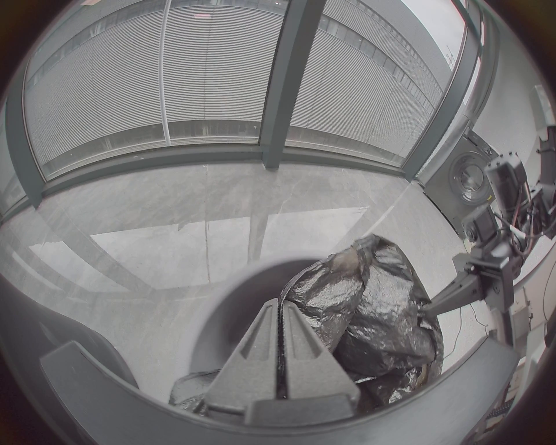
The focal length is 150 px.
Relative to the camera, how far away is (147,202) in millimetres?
418

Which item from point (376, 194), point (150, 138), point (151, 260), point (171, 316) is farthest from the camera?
point (376, 194)

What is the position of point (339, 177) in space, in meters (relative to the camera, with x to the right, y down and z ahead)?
(0.354, -0.261, 0.802)

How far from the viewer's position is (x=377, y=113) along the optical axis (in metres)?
0.714

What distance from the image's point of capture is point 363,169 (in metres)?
0.997

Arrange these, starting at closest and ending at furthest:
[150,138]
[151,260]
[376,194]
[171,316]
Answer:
[171,316], [151,260], [150,138], [376,194]

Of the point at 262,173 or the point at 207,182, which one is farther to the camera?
the point at 262,173

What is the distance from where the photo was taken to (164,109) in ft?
1.416

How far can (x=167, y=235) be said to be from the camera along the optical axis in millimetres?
370

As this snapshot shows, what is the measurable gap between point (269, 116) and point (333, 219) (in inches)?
19.79

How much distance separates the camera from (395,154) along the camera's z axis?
106.0 cm

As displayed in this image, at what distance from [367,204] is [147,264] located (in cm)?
90.3

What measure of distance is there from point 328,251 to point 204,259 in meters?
0.366

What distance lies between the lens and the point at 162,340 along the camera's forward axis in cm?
21.4

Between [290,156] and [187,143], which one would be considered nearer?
[187,143]

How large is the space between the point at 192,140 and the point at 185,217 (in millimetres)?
422

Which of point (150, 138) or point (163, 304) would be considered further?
point (150, 138)

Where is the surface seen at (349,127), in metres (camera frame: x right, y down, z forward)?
(0.434, -0.581, 0.769)

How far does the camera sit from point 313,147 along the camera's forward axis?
836 millimetres

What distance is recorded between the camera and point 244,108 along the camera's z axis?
559mm

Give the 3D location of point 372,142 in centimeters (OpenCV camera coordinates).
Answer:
(69.2, -58.9, 90.0)

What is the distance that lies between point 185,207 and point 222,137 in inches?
16.06

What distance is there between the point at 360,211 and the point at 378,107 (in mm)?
709
